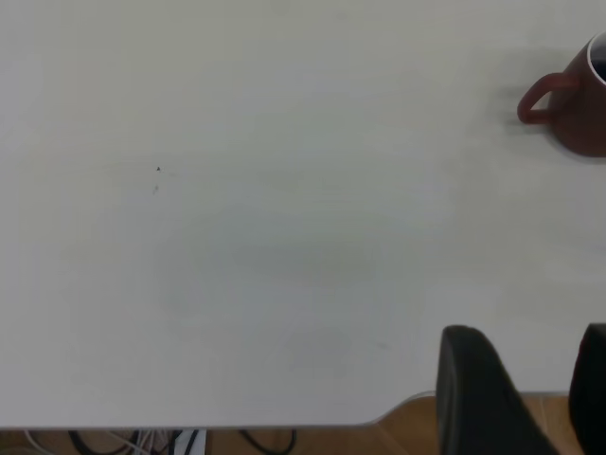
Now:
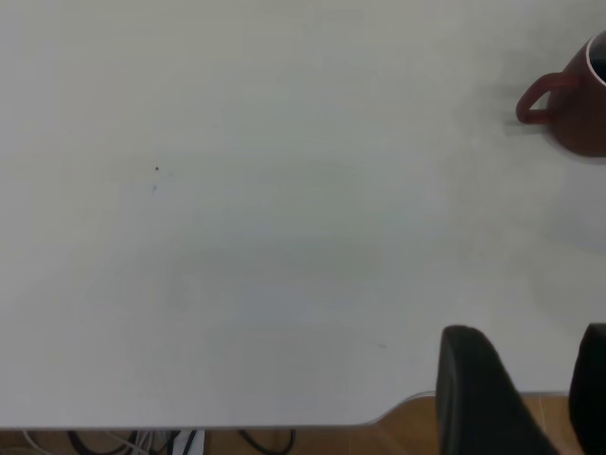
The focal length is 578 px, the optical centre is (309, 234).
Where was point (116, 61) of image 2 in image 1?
[118, 61]
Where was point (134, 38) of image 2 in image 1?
[136, 38]
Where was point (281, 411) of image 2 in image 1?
[281, 412]
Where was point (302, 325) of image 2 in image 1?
[302, 325]
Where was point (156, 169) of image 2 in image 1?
[157, 169]
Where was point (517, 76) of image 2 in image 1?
[518, 76]
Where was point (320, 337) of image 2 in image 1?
[320, 338]
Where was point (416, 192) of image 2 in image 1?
[416, 193]
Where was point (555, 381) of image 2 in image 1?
[555, 382]
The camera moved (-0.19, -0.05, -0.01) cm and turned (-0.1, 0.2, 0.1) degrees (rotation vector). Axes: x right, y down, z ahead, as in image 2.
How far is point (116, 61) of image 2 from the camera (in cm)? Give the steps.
Match in image 1: (118, 61)
Lens distortion: small
With the camera's turn undone = (118, 61) rotated by (0.1, -0.2, -0.1) degrees = (115, 60)
Shift in x = 115 - 116 = -1 px, too small to triangulate
Depth by eye ≈ 62.3 cm
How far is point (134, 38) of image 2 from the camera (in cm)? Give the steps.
Match in image 1: (136, 38)
Lens distortion: small
With the camera's turn undone = (136, 38) rotated by (0.1, -0.2, -0.1) degrees = (133, 37)
Shift in x = 133 - 134 = -1 px, too small to triangulate
Depth by eye ≈ 63.6 cm
